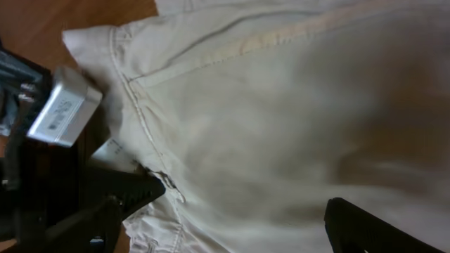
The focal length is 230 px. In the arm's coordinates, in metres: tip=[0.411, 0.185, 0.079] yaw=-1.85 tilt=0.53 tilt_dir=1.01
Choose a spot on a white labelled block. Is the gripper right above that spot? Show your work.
White labelled block: pixel (63, 105)
Going straight down, the gripper lands at: (278, 147)
Offset right in the image: about -0.108 m
Offset up in the image: about 0.032 m
Image right, in the arm's axes = (cos(yaw), sin(yaw)) = (cos(-1.85), sin(-1.85)) = (-0.276, -0.961)
Image up, in the arm's axes = (-sin(yaw), cos(yaw)) = (0.961, -0.276)
Move = offset right * image right + offset up * image up = -0.108 * (-0.276, -0.961) + 0.032 * (0.961, -0.276) = (0.061, 0.095) m
New position = tip + move = (0.411, 0.185) + (0.061, 0.095) = (0.472, 0.280) m
Distance to move = sqrt(0.061^2 + 0.095^2) = 0.113 m
Lined up (within 0.02 m)? 0.113 >= 0.02, so no
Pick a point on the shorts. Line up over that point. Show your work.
Shorts: pixel (281, 119)
Going straight down, the gripper lands at: (278, 147)
Offset right in the image: about 0.000 m
Offset up in the image: about 0.020 m
Image right, in the arm's axes = (cos(yaw), sin(yaw)) = (cos(-1.85), sin(-1.85)) = (-0.276, -0.961)
Image up, in the arm's axes = (-sin(yaw), cos(yaw)) = (0.961, -0.276)
Move = offset right * image right + offset up * image up = 0.000 * (-0.276, -0.961) + 0.020 * (0.961, -0.276) = (0.019, -0.006) m
New position = tip + move = (0.411, 0.185) + (0.019, -0.006) = (0.430, 0.179) m
Distance to move = sqrt(0.019^2 + (-0.006)^2) = 0.01992 m
Lined up before the move (within 0.02 m)? 0.01992 < 0.02, so yes
